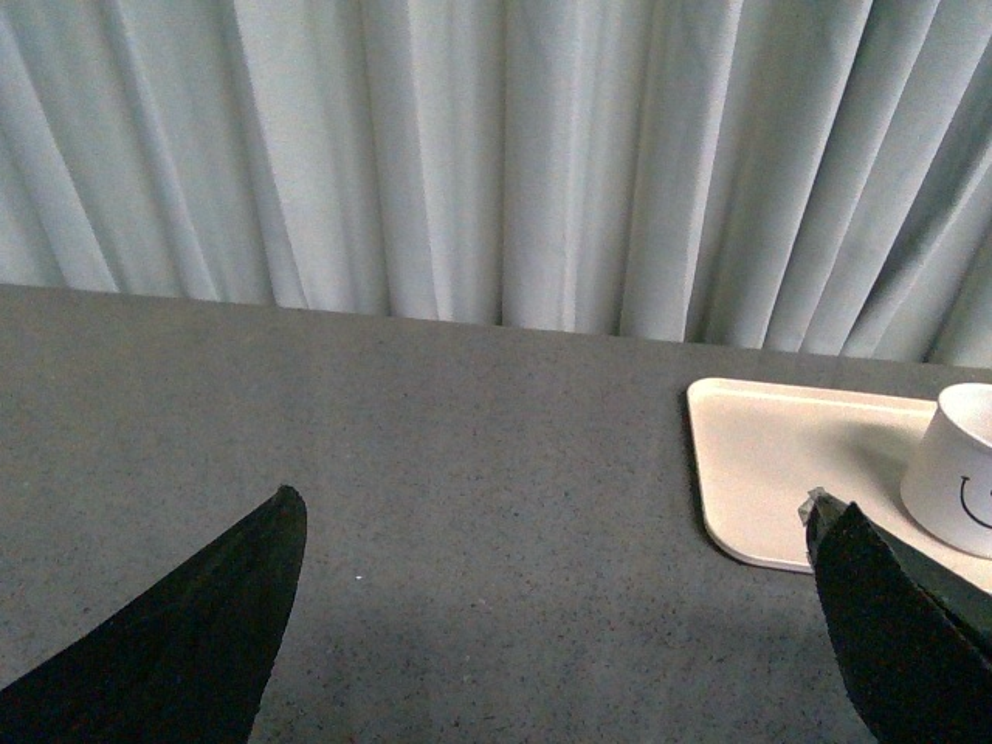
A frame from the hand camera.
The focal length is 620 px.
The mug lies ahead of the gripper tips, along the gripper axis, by 24 cm.
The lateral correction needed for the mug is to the right.
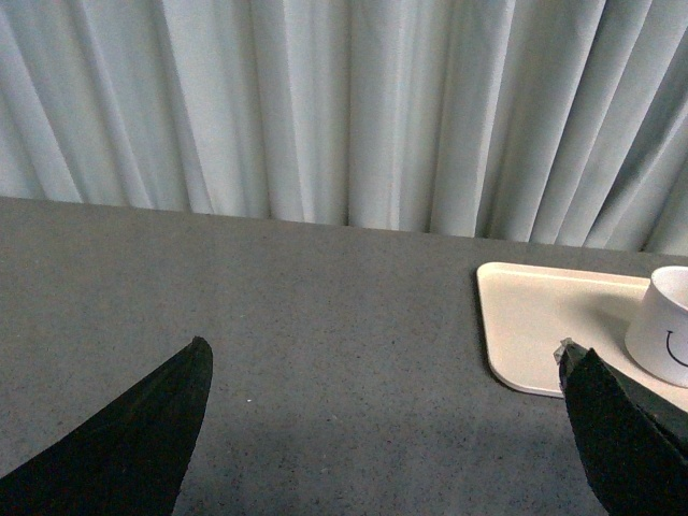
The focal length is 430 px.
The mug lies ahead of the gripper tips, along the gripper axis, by 24 cm.
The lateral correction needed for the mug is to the right.
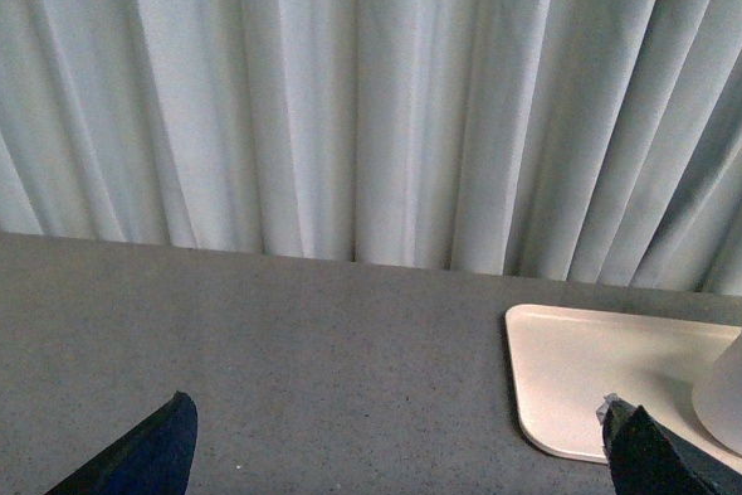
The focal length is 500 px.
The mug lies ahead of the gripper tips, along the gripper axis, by 23 cm.
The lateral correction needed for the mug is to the right.
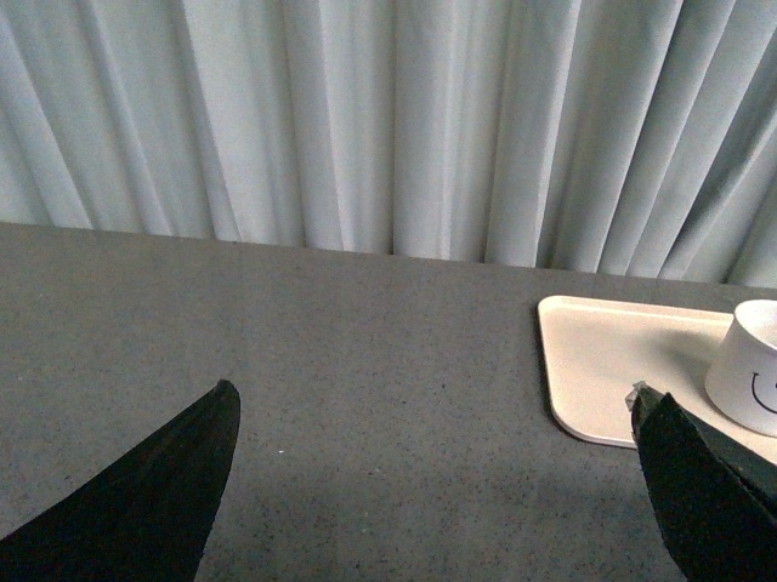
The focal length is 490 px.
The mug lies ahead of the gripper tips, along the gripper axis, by 23 cm.
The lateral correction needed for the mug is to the right.
